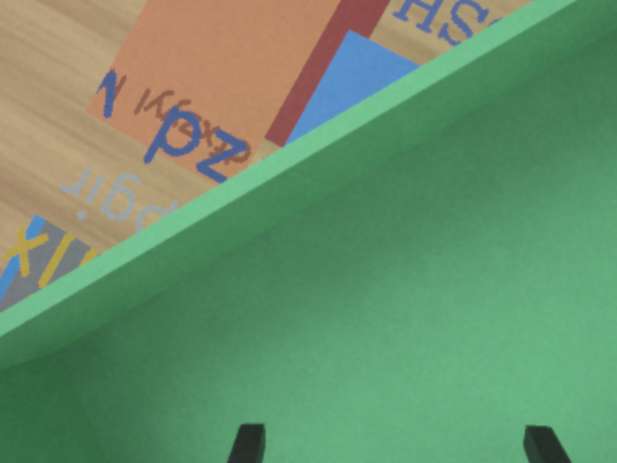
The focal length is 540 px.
real distance the spot at pixel (298, 407) to the bin at (478, 276): 0.077 m
point-to-point distance the spot at pixel (23, 442)–the spot at pixel (441, 217): 0.149 m
the spot at pixel (467, 251) / the spot at pixel (580, 50) distance: 0.080 m
estimated depth of the spot at pixel (298, 407): 0.190 m
measured distance the spot at pixel (389, 352) to the spot at pixel (175, 86): 0.125 m
